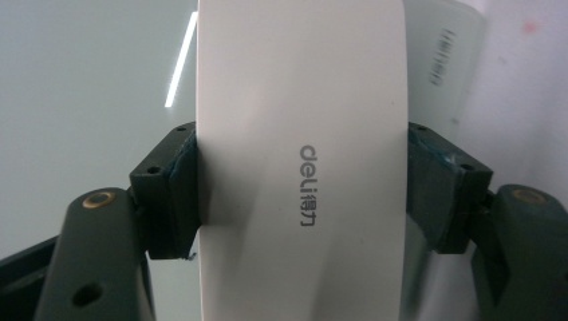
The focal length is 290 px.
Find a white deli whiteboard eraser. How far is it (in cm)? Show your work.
Position in the image: (302, 114)
Edge pixels: (200, 160), (406, 160)
Span in the image = 406 − 200 = 206 px
Actual span ≈ 6.2 cm
Distance = focal length × actual span ÷ span in the image = 290 × 6.2 ÷ 206 = 8.7 cm
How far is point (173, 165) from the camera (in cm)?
7.1
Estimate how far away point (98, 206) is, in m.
0.065
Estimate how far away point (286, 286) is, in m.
0.089
